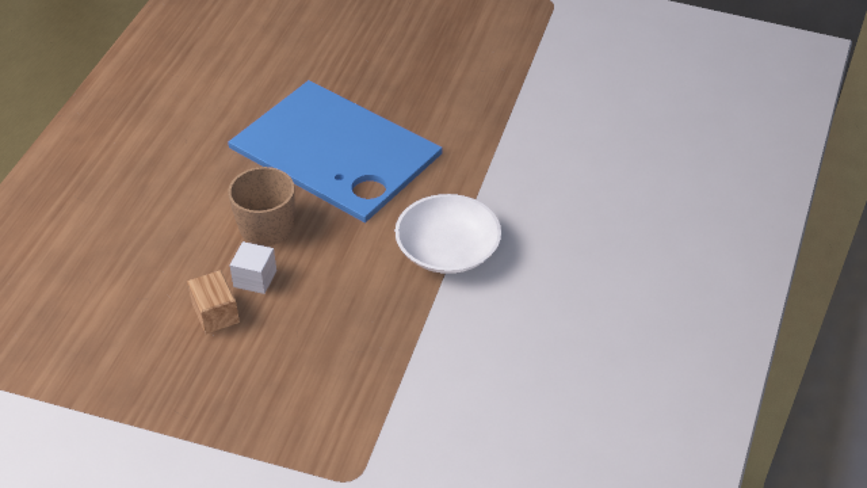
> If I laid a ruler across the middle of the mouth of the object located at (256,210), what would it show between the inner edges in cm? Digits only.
5
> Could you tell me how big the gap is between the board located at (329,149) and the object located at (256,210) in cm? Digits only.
3
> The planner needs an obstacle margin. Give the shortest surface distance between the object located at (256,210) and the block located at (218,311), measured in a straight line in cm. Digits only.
6
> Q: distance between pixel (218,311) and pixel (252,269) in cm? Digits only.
5
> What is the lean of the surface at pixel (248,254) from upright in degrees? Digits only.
90
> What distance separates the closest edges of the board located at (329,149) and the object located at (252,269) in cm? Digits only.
9
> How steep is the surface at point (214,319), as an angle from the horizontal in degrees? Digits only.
90
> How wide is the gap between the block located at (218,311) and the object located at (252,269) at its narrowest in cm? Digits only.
1
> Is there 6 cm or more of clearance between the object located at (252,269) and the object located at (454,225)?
yes
